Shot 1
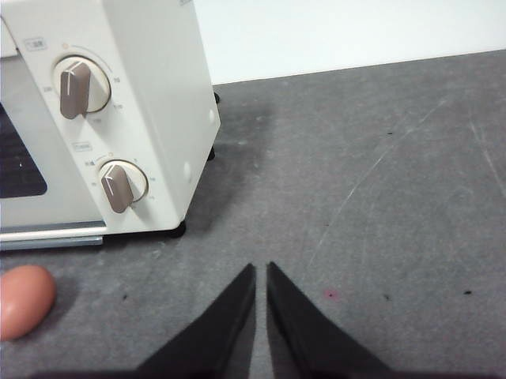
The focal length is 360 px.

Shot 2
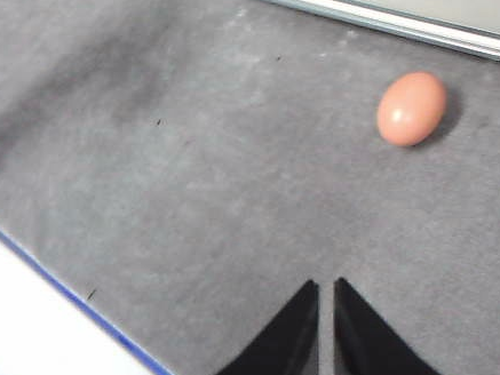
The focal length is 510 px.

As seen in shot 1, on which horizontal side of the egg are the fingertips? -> right
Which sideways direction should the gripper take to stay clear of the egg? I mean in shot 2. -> left
